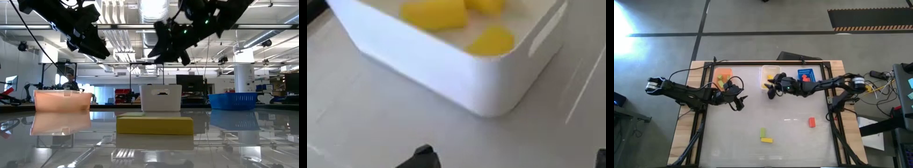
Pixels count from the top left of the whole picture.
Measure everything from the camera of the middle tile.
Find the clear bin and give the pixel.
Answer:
(458,71)

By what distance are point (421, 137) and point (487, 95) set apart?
6.7cm

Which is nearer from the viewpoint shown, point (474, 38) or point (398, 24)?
point (398, 24)

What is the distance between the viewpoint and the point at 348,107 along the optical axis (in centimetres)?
33.8

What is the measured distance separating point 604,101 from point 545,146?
0.07 meters

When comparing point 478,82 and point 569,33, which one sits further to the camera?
point 569,33

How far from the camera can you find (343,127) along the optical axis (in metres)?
0.33

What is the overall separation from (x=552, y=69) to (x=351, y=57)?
0.19 metres

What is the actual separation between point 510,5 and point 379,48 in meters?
0.14

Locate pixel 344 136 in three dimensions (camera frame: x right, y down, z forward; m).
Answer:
(-0.093, 0.044, 0.320)

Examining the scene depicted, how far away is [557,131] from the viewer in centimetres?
29.9

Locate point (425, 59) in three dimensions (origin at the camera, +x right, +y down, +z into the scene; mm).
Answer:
(-24, -19, 299)

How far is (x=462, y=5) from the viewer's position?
1.178 ft

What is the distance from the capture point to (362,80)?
356mm

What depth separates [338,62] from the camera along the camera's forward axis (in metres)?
0.37

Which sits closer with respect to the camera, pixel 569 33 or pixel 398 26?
pixel 398 26

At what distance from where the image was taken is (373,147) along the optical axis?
1.014ft

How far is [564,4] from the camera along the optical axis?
29.5 centimetres
